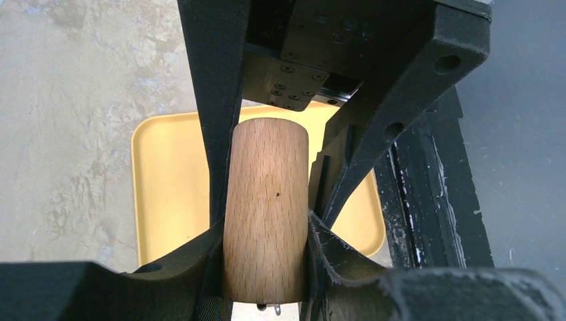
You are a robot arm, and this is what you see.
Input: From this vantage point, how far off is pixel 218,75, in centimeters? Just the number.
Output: 9.8
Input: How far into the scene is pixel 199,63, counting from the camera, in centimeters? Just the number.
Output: 9.4
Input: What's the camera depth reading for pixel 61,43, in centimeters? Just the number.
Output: 38.2
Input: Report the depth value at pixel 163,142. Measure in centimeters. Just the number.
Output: 37.3
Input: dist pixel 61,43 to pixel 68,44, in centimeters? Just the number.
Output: 0.8
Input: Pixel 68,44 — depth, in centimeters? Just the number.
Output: 38.3
